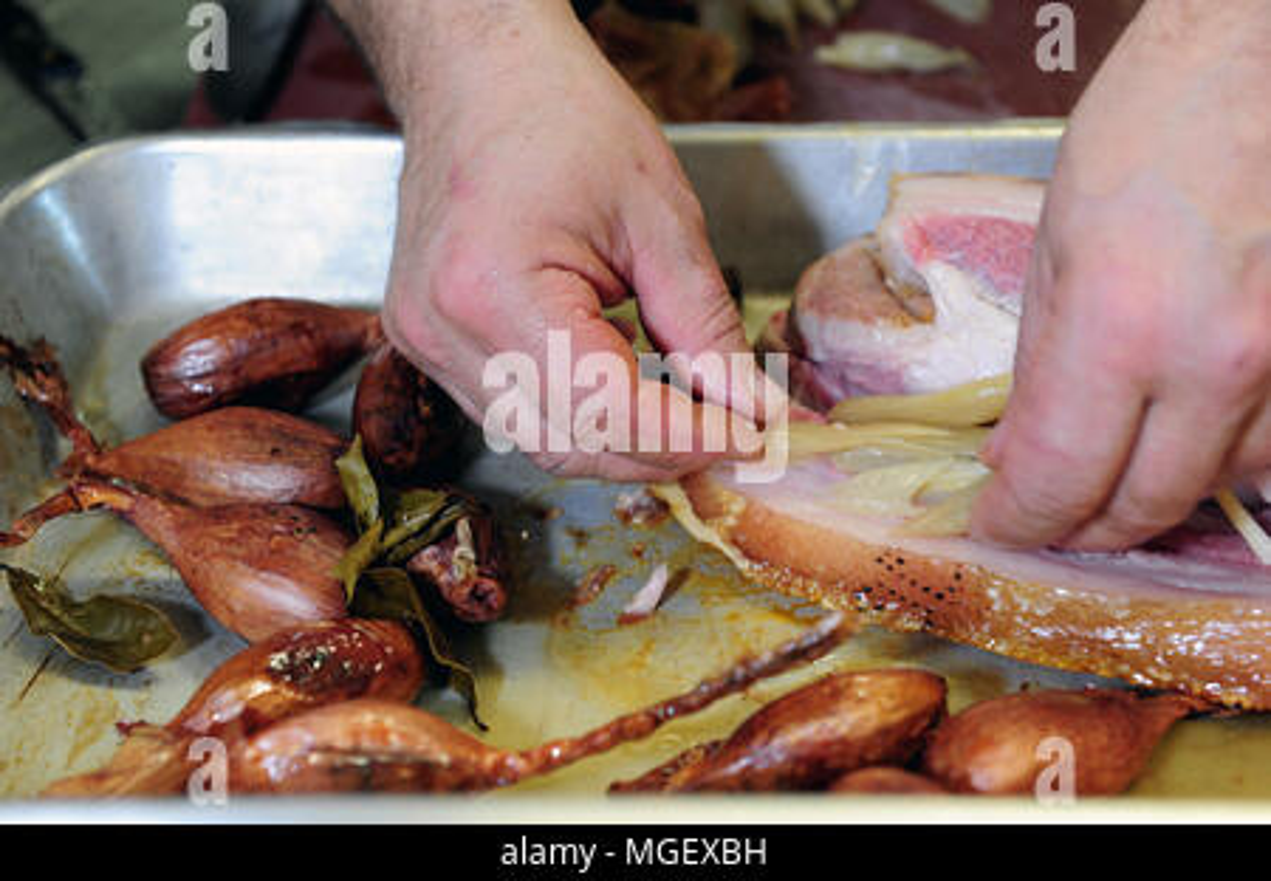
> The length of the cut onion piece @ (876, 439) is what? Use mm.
63 mm
